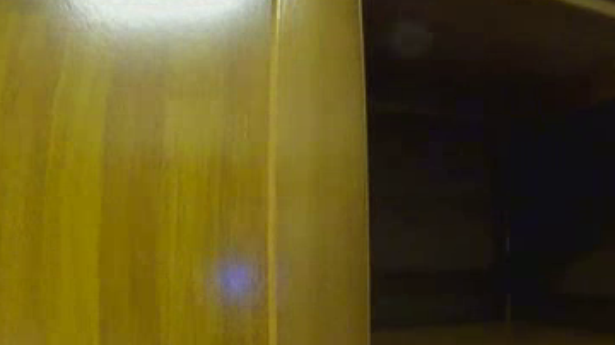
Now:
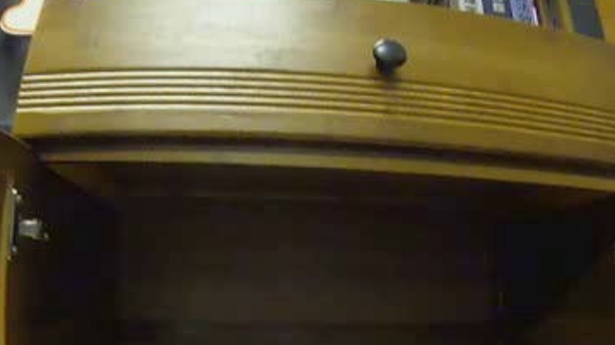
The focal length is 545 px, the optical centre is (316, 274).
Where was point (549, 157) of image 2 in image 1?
out of view
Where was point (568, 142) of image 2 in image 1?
out of view
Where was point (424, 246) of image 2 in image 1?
[407, 168]
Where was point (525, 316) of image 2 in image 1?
[549, 258]
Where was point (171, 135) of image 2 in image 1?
out of view
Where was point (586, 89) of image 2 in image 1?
out of view
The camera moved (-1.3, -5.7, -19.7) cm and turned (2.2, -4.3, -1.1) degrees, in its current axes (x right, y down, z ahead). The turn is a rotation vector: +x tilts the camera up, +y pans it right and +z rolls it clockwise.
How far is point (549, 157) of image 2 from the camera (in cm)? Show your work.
In image 1: out of view, so can't triangulate
Depth by eye ~ 40.4 cm
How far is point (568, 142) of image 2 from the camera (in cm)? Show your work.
In image 1: out of view, so can't triangulate
Depth by eye ~ 40.5 cm
